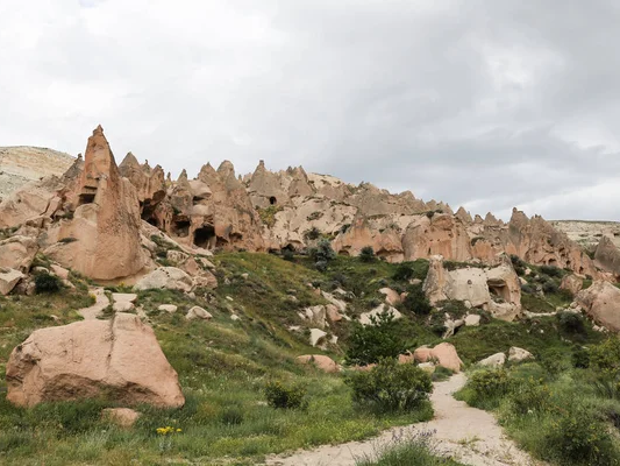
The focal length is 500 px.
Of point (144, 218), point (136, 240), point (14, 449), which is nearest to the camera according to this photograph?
point (14, 449)

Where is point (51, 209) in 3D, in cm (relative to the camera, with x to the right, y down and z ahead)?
(-1678, -155, 3268)

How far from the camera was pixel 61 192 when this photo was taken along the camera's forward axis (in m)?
34.6

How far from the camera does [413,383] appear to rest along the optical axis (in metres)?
13.7

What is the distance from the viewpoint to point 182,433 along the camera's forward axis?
10.1m

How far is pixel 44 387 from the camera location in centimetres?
1093

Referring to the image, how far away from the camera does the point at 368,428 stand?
1117cm

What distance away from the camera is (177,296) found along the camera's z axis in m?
26.6

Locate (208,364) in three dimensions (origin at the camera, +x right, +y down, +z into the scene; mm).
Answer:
(-3531, 4576, 17421)

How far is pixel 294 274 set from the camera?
4664cm

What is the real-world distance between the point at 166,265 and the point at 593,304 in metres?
35.2

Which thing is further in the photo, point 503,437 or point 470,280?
point 470,280

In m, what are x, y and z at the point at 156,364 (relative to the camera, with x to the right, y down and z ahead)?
(-3.74, 3.19, 12.19)

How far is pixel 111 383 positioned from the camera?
11.2 m

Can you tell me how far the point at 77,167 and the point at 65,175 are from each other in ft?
3.84

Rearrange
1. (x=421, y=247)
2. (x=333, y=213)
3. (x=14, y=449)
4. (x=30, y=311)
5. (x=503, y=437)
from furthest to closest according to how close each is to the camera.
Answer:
1. (x=333, y=213)
2. (x=421, y=247)
3. (x=30, y=311)
4. (x=503, y=437)
5. (x=14, y=449)

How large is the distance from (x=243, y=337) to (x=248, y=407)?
10410mm

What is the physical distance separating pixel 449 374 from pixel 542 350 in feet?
47.5

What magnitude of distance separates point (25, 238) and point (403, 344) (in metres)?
21.3

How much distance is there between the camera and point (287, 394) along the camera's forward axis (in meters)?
13.6

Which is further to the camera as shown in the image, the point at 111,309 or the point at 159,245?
the point at 159,245

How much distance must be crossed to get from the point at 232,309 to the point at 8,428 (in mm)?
20370

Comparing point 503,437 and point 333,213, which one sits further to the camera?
point 333,213
